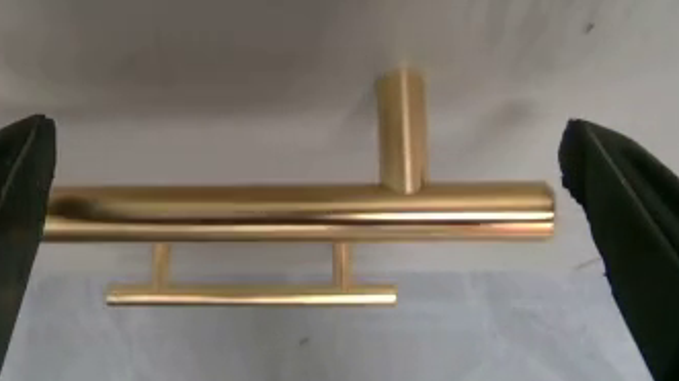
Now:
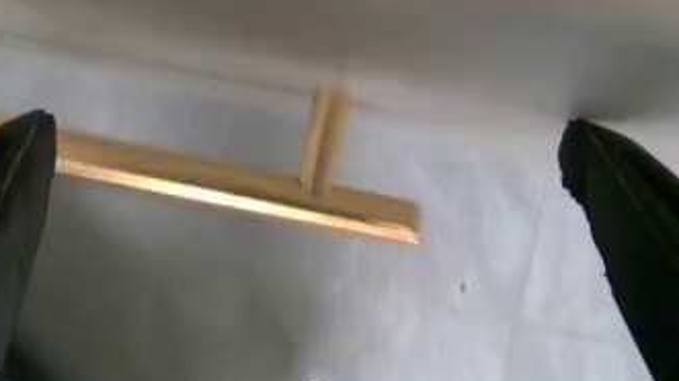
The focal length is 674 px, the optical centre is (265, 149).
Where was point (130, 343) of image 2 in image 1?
out of view
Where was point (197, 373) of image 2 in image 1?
out of view
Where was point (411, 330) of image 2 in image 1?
out of view
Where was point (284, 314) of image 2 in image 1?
out of view
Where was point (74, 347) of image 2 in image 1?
out of view
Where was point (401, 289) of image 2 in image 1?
out of view
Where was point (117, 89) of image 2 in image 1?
out of view
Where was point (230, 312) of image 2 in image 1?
out of view
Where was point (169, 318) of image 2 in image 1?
out of view
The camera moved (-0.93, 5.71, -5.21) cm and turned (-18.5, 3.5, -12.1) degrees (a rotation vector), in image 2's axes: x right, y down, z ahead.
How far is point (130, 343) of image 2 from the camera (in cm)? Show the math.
Same point in image 1: out of view, so can't triangulate
Depth ≈ 59.9 cm
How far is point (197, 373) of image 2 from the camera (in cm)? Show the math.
Same point in image 1: out of view, so can't triangulate
Depth ≈ 60.1 cm
